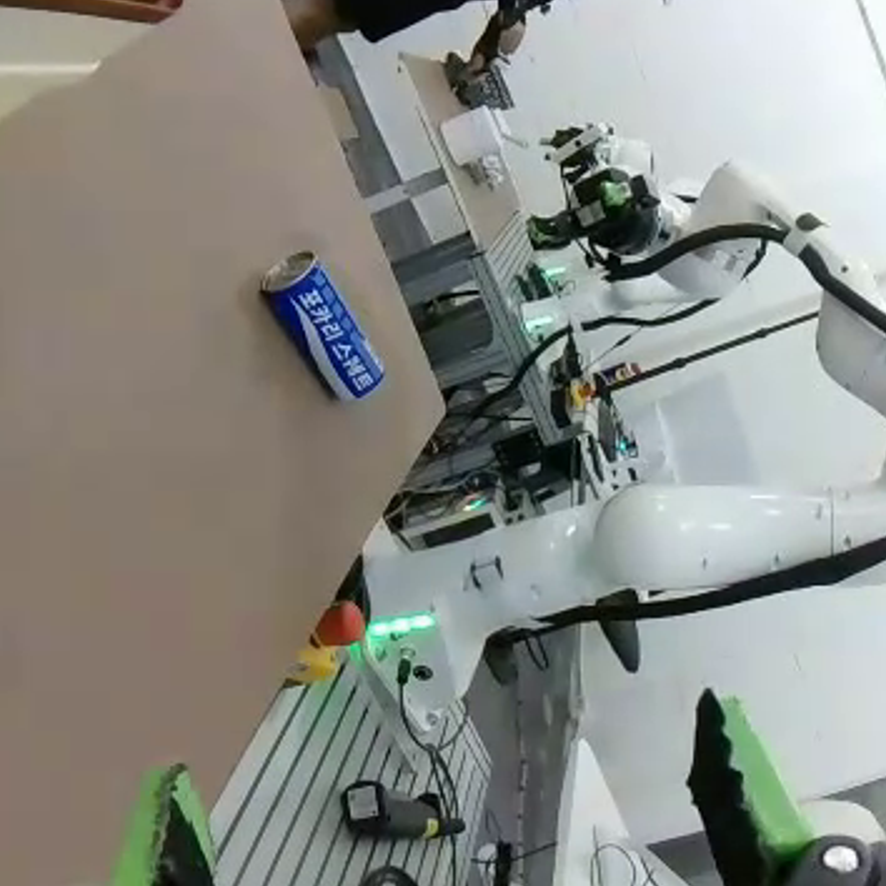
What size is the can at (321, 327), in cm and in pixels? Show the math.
Real size ≈ 13.9 cm
Opposite edges: (281, 261), (363, 396)
Size in the image = √((363 − 281)² + (396 − 261)²) = 158 px
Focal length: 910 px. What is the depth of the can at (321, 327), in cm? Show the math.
Distance = focal length × real size ÷ size in the image = 910 × 13.9 ÷ 158 = 80.1 cm
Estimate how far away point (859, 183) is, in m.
3.961
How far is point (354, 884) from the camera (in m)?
0.842
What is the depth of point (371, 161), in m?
4.282
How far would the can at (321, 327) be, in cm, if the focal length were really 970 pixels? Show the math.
Distance = focal length × real size ÷ size in the image = 970 × 13.9 ÷ 158 = 85.3 cm
